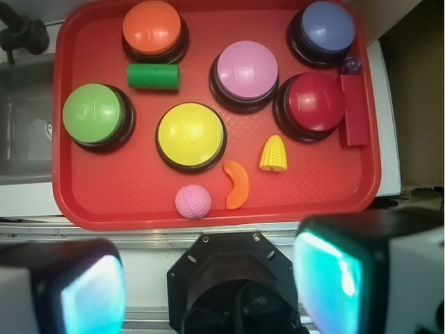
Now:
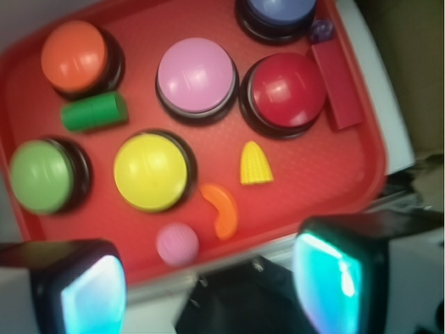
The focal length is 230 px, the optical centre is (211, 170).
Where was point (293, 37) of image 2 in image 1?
[328, 65]
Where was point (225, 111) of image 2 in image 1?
[260, 107]
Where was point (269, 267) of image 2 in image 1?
[264, 244]
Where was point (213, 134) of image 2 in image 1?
[245, 122]
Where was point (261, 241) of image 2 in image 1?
[262, 220]
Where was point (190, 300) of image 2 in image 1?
[188, 253]
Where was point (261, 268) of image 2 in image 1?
[257, 243]
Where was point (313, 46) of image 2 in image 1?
[341, 76]
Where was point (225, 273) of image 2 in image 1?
[225, 240]
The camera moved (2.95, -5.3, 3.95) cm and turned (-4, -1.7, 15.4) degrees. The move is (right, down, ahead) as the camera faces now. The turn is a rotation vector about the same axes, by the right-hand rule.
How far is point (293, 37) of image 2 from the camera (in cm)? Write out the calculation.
Same point in image 1: (328, 65)
Lens distortion: too large to triangulate
Depth by eye ≈ 23.8 cm
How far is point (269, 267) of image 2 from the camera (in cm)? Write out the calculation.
Same point in image 1: (264, 244)
Lens distortion: small
Corrected for the turn = (264, 244) rotated by (4, 1.7, -15.4) degrees = (286, 210)
Parallax in y = 210 - 267 = -57 px
Pixels from centre = 210 - 170 = 40 px
Depth = (focal length × move down - pixels from centre × move ahead) / parallax = (230 × (-5.3) - 40 × 3.95) / (-57) = (-1219 - 158) / (-57) = -1377 / (-57) = 24.2 cm
